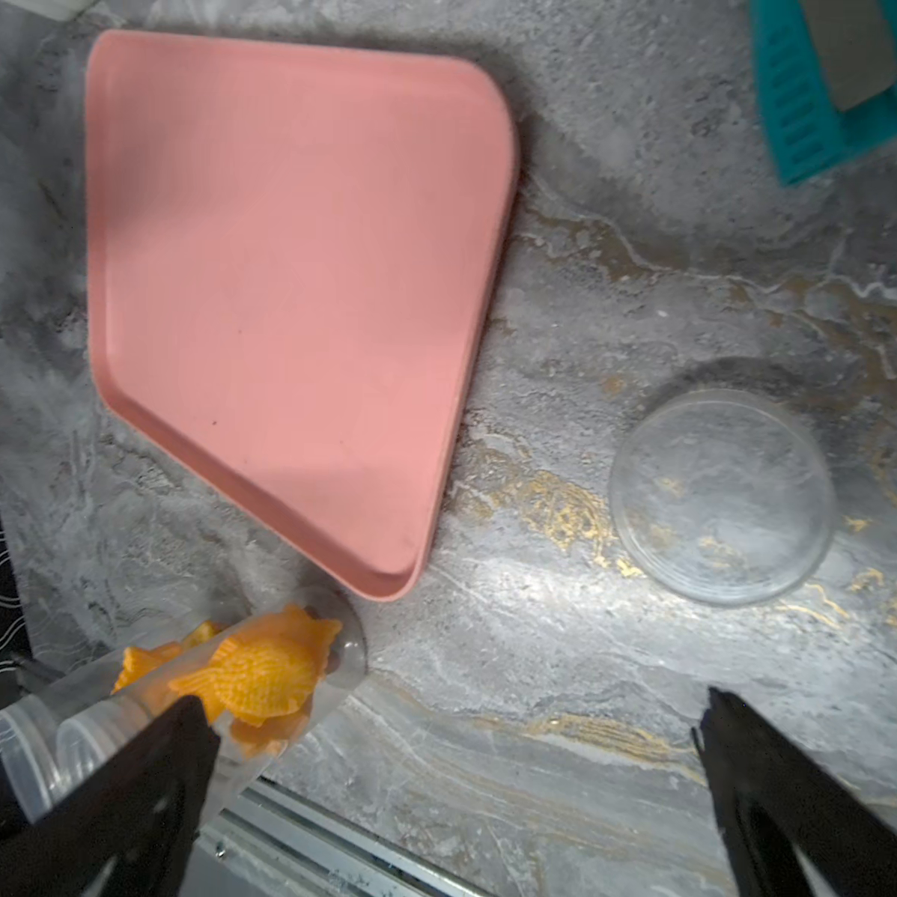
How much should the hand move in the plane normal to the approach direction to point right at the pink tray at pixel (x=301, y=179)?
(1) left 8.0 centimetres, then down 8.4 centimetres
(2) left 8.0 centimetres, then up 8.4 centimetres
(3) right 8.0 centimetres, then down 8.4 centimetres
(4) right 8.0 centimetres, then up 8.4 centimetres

(2)

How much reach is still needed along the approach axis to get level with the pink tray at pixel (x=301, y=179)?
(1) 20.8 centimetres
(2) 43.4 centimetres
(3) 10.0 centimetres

(1)

